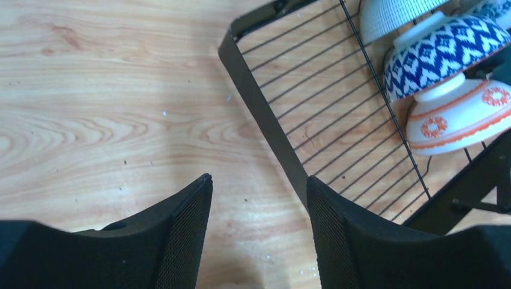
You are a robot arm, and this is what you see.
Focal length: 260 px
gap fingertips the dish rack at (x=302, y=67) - 185 millimetres
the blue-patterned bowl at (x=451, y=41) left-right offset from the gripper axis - right by 166 millimetres
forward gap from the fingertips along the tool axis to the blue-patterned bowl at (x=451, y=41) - 137 millimetres
